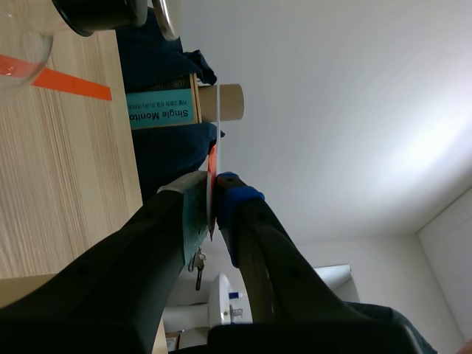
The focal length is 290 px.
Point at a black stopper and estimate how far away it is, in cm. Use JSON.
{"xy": [87, 16], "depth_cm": 10.1}
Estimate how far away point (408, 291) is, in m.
2.31
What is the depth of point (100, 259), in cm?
6.7
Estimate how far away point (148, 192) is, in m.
0.60
